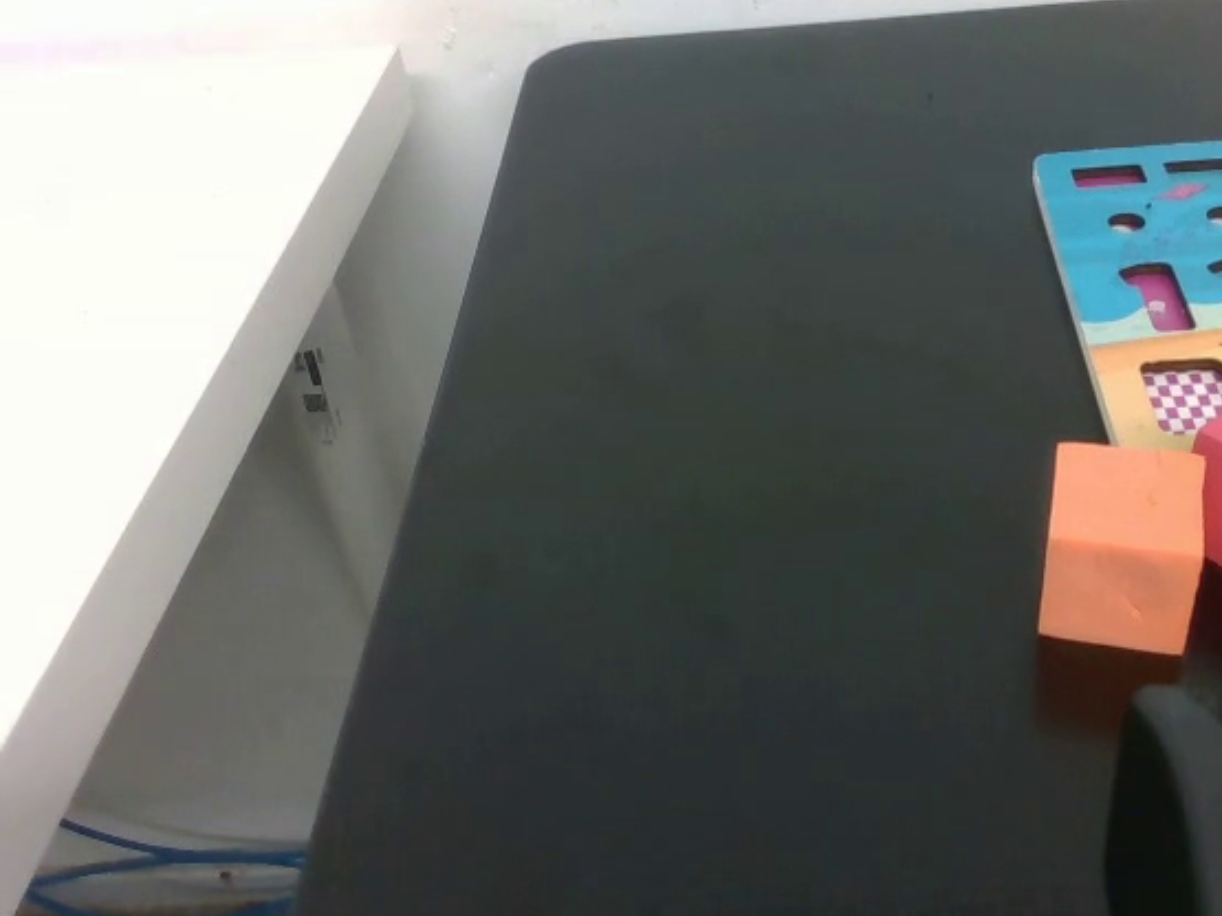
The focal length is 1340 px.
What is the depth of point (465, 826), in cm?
29.7
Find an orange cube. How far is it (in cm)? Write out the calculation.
Location: (1128, 505)
Edge pixels: (1114, 646), (1135, 451)
Size in the image = sqrt((1135 - 1114)^2 + (646 - 451)^2) = 196 px
True size ≈ 4.7 cm
Depth = focal length * true size / size in the image = 1340 * 4.7 / 196 = 32.1 cm
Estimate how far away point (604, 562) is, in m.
0.356
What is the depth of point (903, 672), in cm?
32.0
